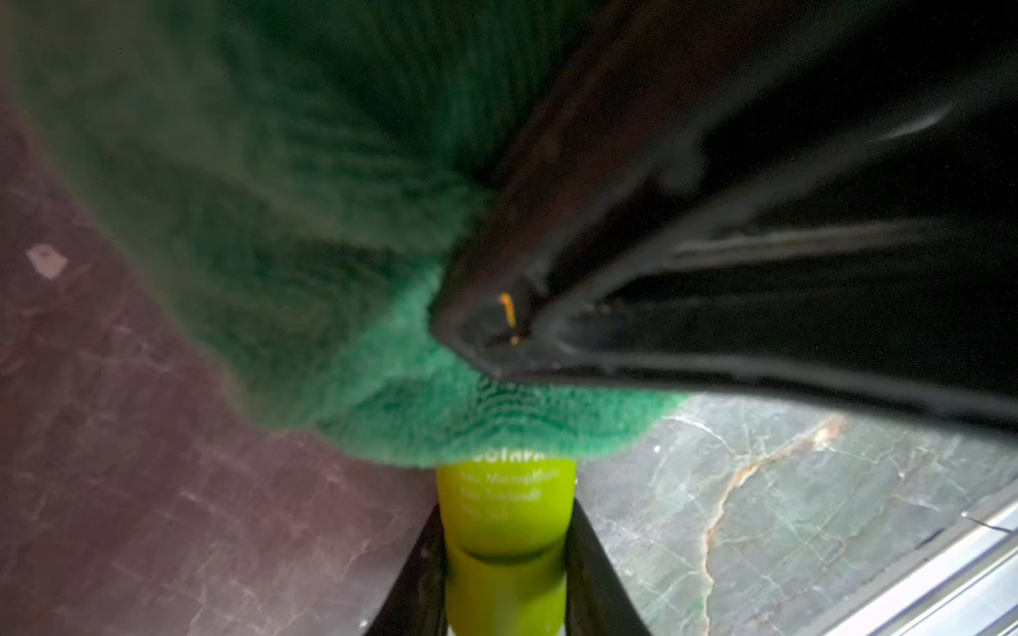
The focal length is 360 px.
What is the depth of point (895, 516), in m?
0.113
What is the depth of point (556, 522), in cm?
7.4
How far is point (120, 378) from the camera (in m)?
0.085
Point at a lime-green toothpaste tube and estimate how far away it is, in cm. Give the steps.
Location: (507, 493)
Edge pixels: (446, 542), (564, 542)
Size in pixels = 564 − 446 = 118 px
Actual size ≈ 2.5 cm
Depth = focal length × actual size ÷ size in pixels = 360 × 2.5 ÷ 118 = 7.6 cm
